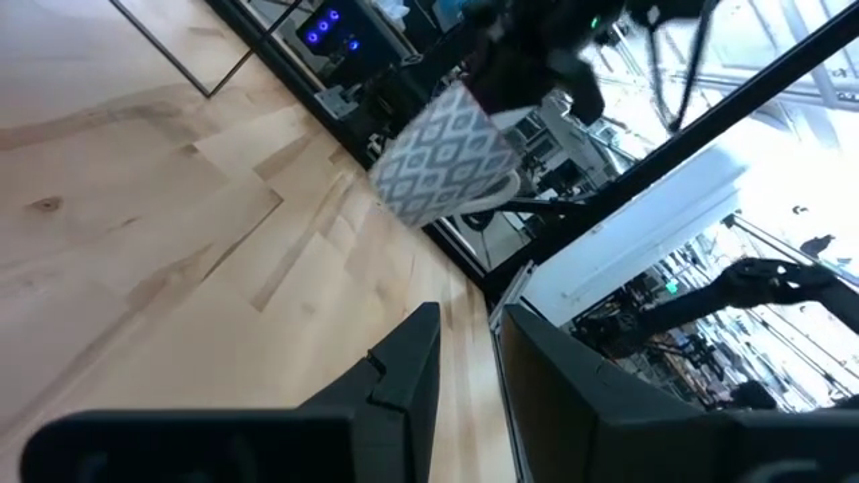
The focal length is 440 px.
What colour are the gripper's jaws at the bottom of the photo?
Black
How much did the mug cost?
The photo doesn't show the mug's price, so I can't tell.
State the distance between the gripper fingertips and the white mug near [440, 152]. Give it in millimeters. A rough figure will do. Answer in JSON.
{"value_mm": 230}
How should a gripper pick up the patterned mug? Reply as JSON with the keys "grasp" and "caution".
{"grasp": "close the jaws on the handle or across the wall at the rim", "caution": "grip gently and keep it steady, as it may be breakable or hold something"}
